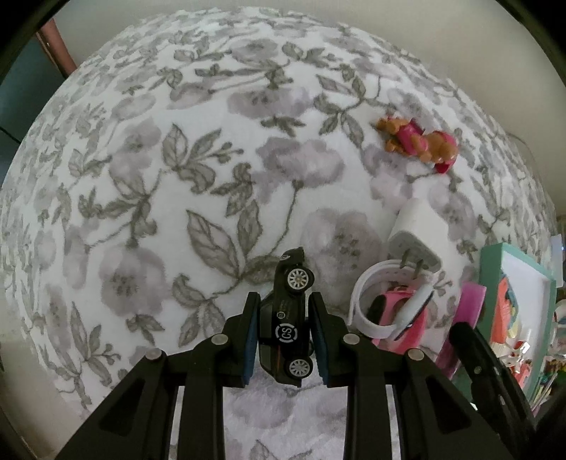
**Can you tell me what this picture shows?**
A black gripper reaches over a floral cloth with a small black object with pale round details between its fingers, while pink, orange and white items and a green-rimmed container sit to the right.

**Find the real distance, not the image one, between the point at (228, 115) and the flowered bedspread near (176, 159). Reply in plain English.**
2.4in or so.

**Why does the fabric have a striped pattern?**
The fabric isn't striped; it has a pattern of flowers and leaves.

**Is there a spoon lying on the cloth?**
No, there is no spoon on the cloth.

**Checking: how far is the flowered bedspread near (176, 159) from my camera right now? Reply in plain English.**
6.2in from the camera.

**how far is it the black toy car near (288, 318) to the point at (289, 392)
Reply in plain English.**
Around 3.1in, point to point.

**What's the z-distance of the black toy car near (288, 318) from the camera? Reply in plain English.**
About 3.8in from the camera.

